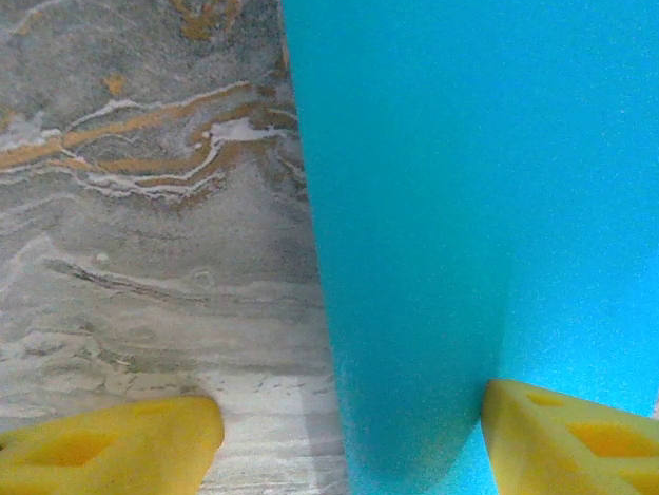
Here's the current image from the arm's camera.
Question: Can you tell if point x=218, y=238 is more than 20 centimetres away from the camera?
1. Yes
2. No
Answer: 2.

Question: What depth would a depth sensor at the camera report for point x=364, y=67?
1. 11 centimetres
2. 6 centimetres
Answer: 2.

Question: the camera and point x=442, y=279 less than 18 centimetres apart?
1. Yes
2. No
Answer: 1.

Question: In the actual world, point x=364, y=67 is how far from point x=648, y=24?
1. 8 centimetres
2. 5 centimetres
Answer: 2.

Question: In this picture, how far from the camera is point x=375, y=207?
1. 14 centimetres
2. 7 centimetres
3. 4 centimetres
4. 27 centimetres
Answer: 2.

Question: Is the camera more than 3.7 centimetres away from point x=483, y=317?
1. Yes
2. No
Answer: 1.

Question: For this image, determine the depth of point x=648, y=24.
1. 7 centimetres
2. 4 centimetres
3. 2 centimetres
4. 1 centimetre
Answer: 1.

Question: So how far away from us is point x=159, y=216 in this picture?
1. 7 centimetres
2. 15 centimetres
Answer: 1.

